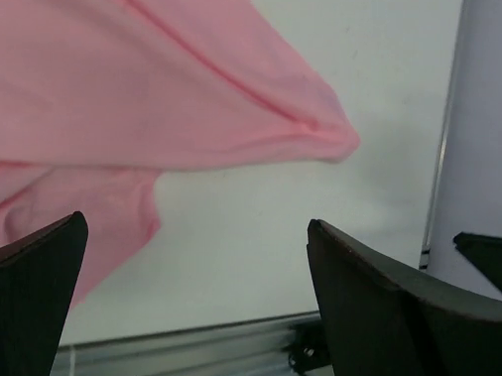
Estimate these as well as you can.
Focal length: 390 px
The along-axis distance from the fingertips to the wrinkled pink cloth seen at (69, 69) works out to 20.9 centimeters.
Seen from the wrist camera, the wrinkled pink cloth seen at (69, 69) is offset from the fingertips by 12.2 centimeters left.
